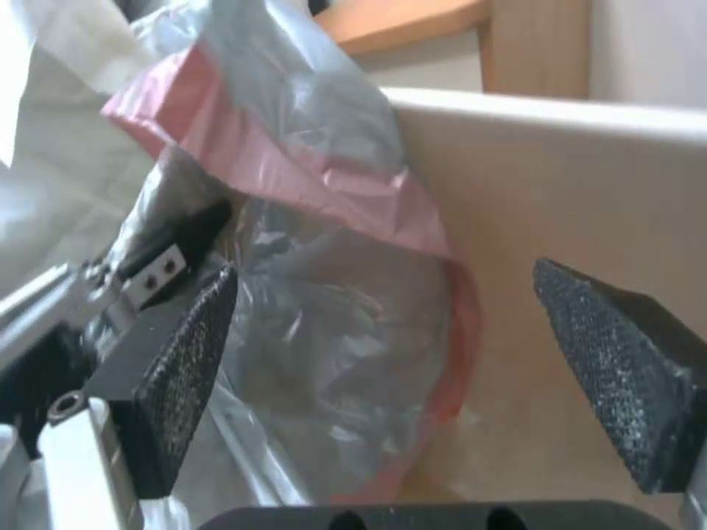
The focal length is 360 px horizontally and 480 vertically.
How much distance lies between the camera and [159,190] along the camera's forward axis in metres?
0.160

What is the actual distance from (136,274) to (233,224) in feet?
0.167

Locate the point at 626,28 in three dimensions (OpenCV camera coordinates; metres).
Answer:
(0.379, -0.248, 0.490)

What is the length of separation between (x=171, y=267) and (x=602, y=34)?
61.6 cm

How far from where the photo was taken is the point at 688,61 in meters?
0.468

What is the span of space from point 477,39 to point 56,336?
31.2 centimetres

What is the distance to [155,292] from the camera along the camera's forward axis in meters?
0.154

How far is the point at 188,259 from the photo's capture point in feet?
0.550

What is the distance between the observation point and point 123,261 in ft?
0.497

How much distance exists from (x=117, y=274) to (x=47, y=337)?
28 mm

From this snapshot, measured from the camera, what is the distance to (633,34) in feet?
1.602

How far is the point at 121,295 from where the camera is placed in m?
0.146

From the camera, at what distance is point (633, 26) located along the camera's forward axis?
485 millimetres

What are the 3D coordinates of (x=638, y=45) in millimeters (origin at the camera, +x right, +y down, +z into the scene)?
(397, -231, 492)

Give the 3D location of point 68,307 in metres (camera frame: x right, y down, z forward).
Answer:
(-0.110, 0.012, 0.137)

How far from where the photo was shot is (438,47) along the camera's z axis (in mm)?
317

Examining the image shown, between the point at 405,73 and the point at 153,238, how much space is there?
274mm
